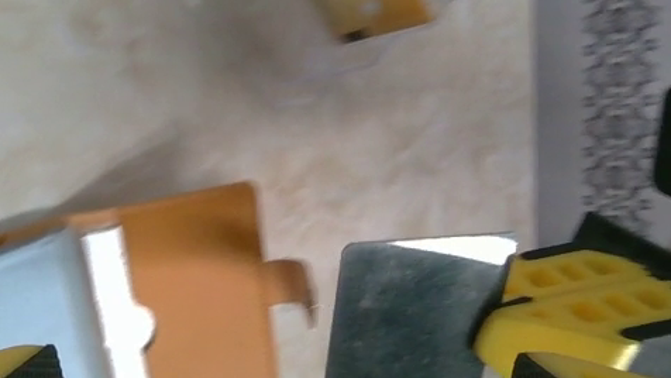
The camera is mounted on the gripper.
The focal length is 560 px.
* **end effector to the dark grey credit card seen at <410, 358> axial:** 5.0 cm
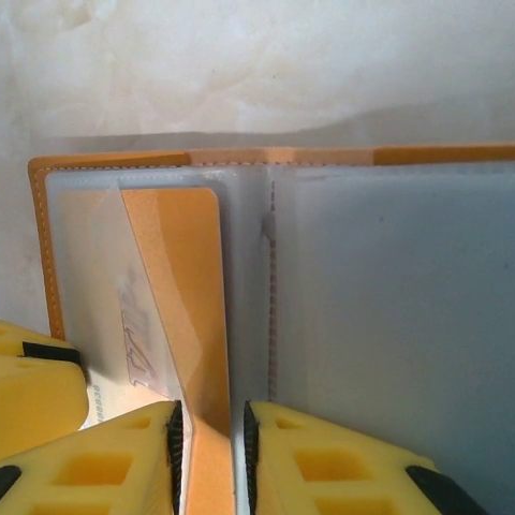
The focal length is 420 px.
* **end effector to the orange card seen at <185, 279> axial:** 1.3 cm
